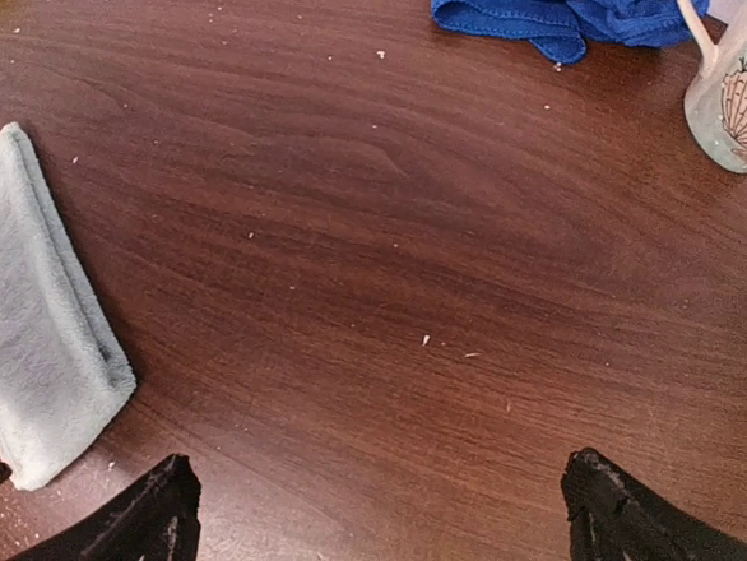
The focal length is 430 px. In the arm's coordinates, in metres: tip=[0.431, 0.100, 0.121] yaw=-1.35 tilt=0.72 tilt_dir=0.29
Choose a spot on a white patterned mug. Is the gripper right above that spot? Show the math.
White patterned mug: at (731, 98)
Spot straight below the gripper: (398, 433)
Offset right in the image: about 0.198 m
Offset up in the image: about 0.156 m
Image right, in the arm's axes = (cos(yaw), sin(yaw)) = (cos(-1.35), sin(-1.35)) = (0.219, -0.976)
Image up, in the arm's axes = (-sin(yaw), cos(yaw)) = (0.976, 0.219)
Move = offset right * image right + offset up * image up = 0.198 * (0.219, -0.976) + 0.156 * (0.976, 0.219) = (0.196, -0.159) m
Target = tip + move = (0.431, 0.100) + (0.196, -0.159) = (0.627, -0.059) m
Distance to move = sqrt(0.196^2 + (-0.159)^2) = 0.252 m
Lined up (within 0.02 m)? 0.252 >= 0.02, so no
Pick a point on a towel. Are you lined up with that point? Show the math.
Towel: at (51, 369)
Spot straight below the gripper: (398, 433)
Offset right in the image: about -0.199 m
Offset up in the image: about 0.022 m
Image right, in the arm's axes = (cos(yaw), sin(yaw)) = (cos(-1.35), sin(-1.35)) = (0.219, -0.976)
Image up, in the arm's axes = (-sin(yaw), cos(yaw)) = (0.976, 0.219)
Move = offset right * image right + offset up * image up = -0.199 * (0.219, -0.976) + 0.022 * (0.976, 0.219) = (-0.022, 0.199) m
Target = tip + move = (0.431, 0.100) + (-0.022, 0.199) = (0.409, 0.299) m
Distance to move = sqrt((-0.022)^2 + 0.199^2) = 0.200 m
Lined up (within 0.02 m)? 0.200 >= 0.02, so no
